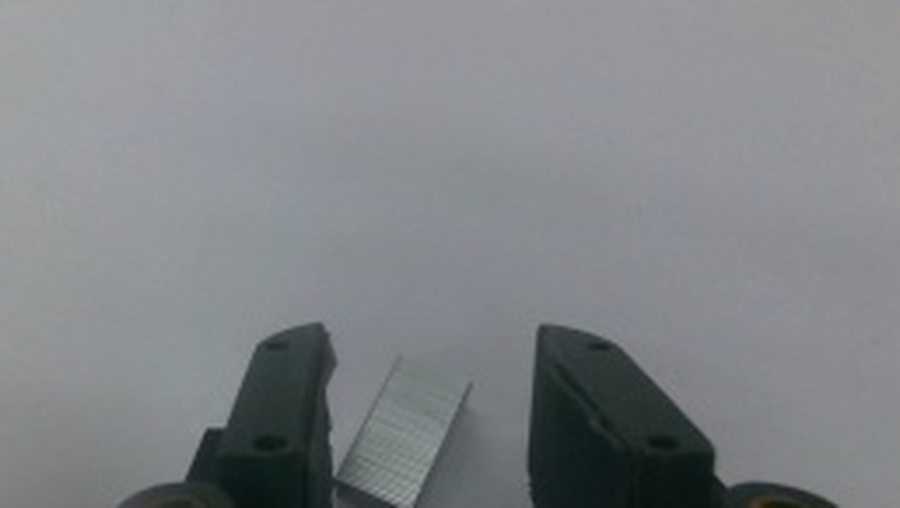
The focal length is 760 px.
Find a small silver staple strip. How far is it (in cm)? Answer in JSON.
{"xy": [421, 397], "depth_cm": 11.9}
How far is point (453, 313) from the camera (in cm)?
13.6
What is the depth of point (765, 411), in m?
0.126
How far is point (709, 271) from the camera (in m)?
0.141
